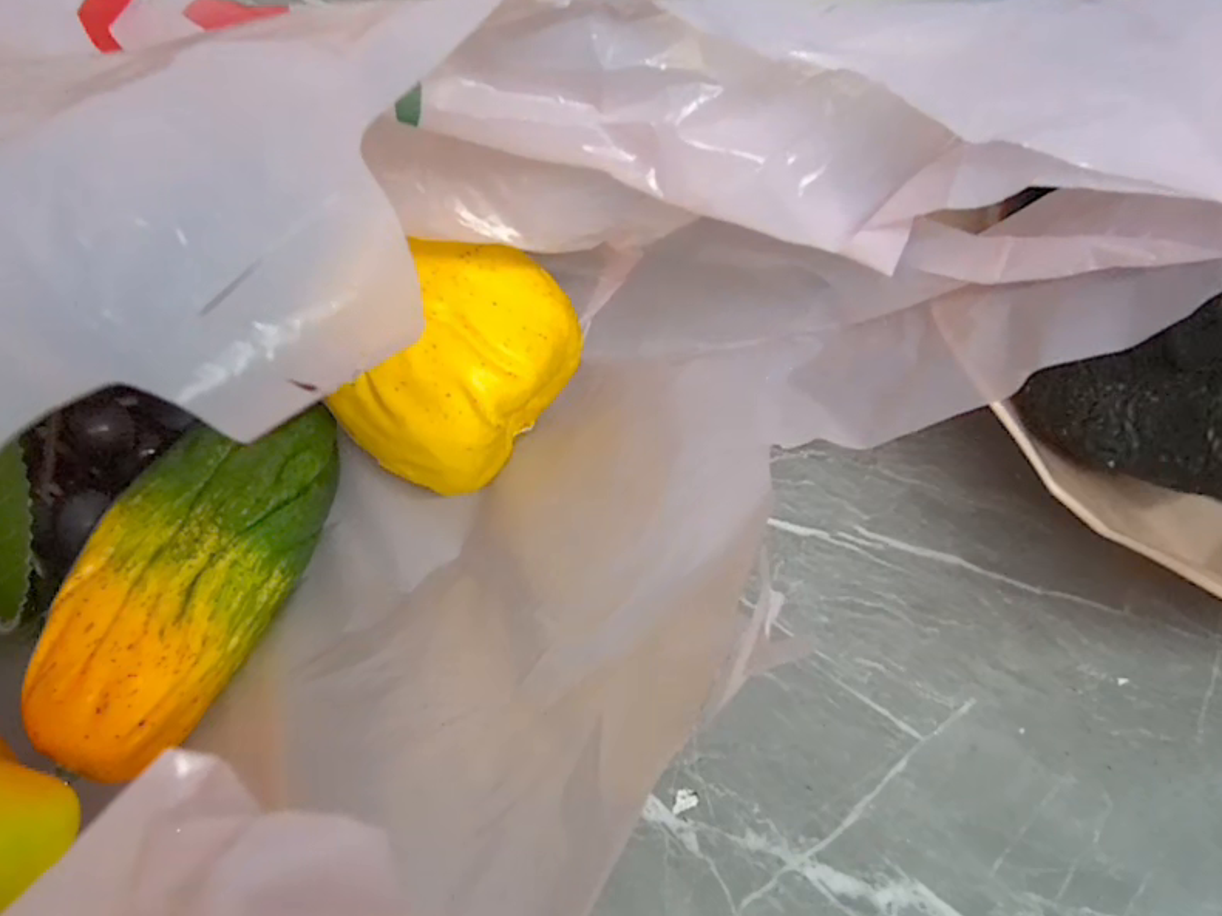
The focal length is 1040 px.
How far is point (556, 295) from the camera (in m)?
0.28
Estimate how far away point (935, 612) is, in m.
0.32
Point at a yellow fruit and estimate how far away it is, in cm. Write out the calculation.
Pixel: (439, 408)
Opposite edges: (402, 477), (522, 254)
Size in the image = √((522 - 402)² + (477 - 254)²) = 253 px
Actual size ≈ 6.6 cm
Distance = focal length · actual size / size in the image = 1040 · 6.6 / 253 = 27.1 cm
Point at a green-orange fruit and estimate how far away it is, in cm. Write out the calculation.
Pixel: (192, 563)
Opposite edges: (99, 522), (261, 635)
Size in the image = √((261 - 99)² + (635 - 522)²) = 198 px
Actual size ≈ 4.7 cm
Distance = focal length · actual size / size in the image = 1040 · 4.7 / 198 = 24.7 cm
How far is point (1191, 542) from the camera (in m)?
0.31
